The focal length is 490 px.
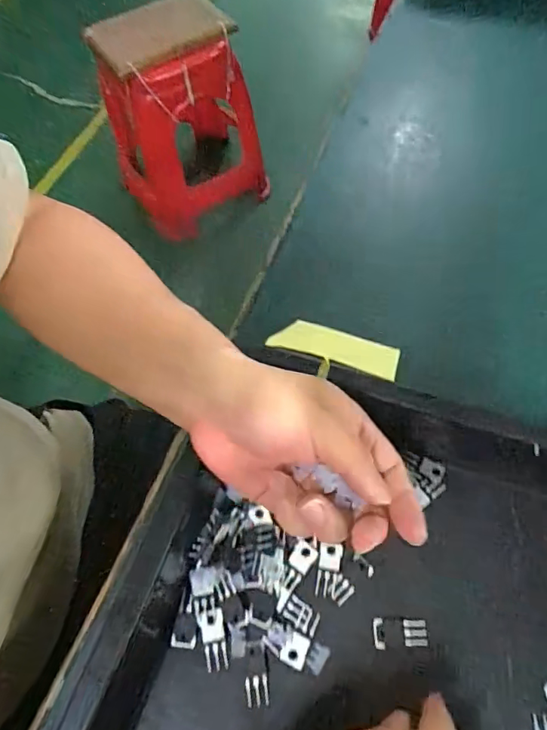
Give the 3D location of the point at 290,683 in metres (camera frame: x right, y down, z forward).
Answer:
(0.011, 0.201, 0.321)

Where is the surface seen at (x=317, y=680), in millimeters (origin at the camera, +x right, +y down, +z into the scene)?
(28, 199, 320)

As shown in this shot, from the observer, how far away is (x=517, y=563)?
34.4 cm

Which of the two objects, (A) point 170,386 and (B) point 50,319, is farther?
(B) point 50,319

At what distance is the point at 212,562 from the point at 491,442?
0.725 feet

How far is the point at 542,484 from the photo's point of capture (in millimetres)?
359

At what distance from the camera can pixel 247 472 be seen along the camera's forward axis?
0.28 metres

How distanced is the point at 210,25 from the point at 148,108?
26.1cm

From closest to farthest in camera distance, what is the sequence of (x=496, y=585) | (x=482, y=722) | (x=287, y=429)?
(x=287, y=429) < (x=482, y=722) < (x=496, y=585)

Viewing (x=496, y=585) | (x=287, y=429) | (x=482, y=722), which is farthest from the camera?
(x=496, y=585)

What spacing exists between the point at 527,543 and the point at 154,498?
0.27 meters

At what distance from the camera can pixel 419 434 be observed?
0.36 m

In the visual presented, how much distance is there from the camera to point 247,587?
0.34 metres

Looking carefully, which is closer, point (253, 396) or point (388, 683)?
point (253, 396)

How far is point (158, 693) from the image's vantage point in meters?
0.32

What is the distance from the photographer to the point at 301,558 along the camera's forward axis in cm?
34.5

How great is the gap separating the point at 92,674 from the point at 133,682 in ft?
0.09

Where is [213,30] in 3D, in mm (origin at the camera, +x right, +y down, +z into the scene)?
(-144, -808, 1154)

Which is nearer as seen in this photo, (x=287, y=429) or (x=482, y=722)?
(x=287, y=429)

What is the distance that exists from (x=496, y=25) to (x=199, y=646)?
907mm

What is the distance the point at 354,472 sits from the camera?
0.27m

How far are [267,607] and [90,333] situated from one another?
0.719 ft

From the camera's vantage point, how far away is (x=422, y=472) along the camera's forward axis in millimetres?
368
